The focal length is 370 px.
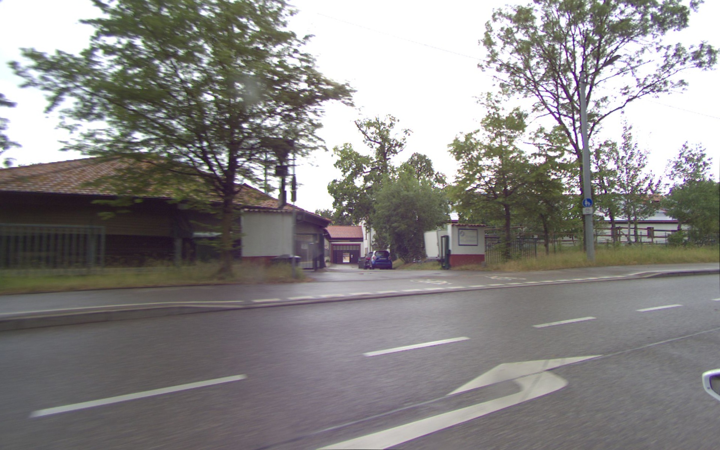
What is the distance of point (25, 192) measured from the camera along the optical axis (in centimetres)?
1177

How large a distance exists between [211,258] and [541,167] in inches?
505

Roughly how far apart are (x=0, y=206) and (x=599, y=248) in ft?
88.3

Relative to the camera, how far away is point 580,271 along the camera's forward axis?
12.9 m

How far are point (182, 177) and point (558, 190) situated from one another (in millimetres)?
18487

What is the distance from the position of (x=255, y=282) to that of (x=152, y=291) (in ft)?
8.51

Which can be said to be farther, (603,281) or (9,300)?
(603,281)

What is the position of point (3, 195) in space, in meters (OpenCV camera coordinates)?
(-11.34, -0.97, 11.66)

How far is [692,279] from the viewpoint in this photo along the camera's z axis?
11.1 metres

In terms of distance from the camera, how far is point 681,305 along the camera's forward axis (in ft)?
23.7

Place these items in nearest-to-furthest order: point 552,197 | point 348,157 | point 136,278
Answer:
point 136,278 → point 552,197 → point 348,157

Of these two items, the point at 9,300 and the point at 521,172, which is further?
the point at 521,172

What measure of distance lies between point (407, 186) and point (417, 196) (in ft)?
6.96

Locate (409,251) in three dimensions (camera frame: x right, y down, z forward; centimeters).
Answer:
(339, 162, 2676)

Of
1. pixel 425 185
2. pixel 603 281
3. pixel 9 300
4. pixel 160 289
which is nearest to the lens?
pixel 9 300

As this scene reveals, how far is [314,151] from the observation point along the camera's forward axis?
513 inches

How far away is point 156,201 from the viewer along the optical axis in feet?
43.5

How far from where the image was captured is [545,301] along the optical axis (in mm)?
7400

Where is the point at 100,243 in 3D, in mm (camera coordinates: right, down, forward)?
(-9184, 521, 12915)

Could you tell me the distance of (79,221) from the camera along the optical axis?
1253 centimetres

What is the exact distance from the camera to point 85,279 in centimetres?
842

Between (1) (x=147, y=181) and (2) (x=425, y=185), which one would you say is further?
(2) (x=425, y=185)

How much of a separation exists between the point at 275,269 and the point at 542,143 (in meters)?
12.2
